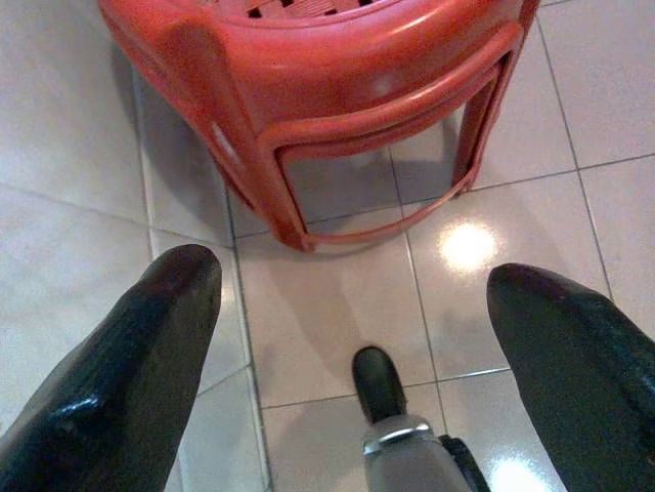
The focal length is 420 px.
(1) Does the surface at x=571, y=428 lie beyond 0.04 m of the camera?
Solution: yes
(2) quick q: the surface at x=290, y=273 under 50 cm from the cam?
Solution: no
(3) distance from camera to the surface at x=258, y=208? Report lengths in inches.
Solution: 18.5 in
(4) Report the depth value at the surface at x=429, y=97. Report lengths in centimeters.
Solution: 27.0 cm
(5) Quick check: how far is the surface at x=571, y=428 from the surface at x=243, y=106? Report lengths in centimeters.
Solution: 24.4 cm
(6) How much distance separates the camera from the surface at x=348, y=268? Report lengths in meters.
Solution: 0.667 m
